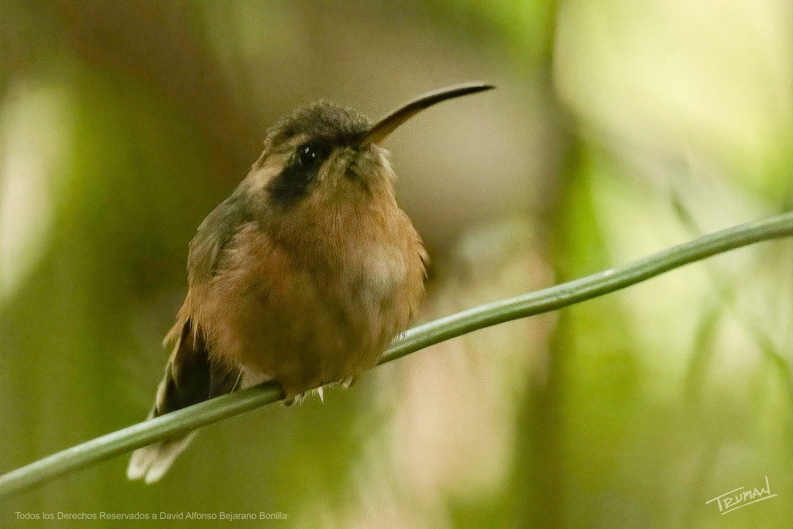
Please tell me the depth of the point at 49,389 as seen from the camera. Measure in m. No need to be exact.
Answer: 0.18 m.
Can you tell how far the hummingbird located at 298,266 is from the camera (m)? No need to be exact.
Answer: 0.16 m or so.
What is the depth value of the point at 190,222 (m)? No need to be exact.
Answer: Somewhere near 0.19 m.
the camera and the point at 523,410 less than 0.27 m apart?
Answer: Yes
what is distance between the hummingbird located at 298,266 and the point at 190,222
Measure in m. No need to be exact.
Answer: Roughly 0.03 m in a straight line.
